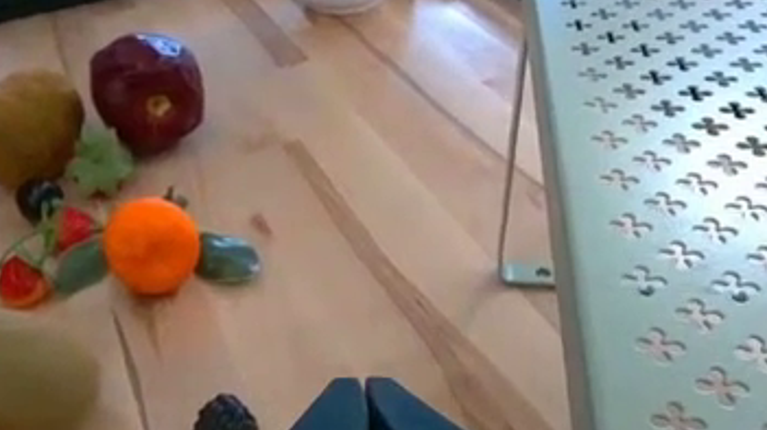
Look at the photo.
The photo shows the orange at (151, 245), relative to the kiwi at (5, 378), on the right.
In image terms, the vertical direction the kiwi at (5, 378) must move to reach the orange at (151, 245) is up.
